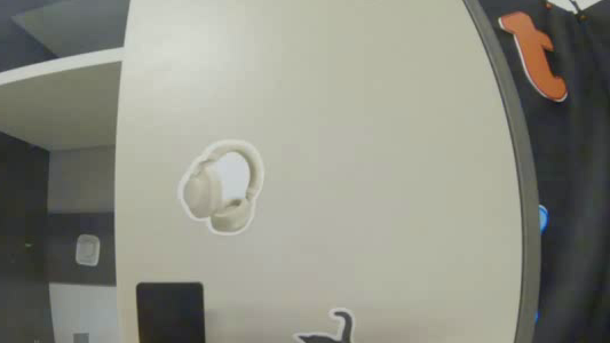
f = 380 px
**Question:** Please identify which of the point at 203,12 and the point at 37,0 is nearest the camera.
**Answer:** the point at 203,12

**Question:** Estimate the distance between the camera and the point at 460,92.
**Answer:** 21 centimeters

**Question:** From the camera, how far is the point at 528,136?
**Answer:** 22 centimeters

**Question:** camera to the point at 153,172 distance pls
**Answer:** 17 centimeters

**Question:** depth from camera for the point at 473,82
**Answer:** 22 centimeters

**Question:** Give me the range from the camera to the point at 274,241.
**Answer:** 17 centimeters

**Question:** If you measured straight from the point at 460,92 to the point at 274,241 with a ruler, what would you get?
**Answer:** 16 centimeters

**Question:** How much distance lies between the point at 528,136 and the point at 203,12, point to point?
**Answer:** 23 centimeters

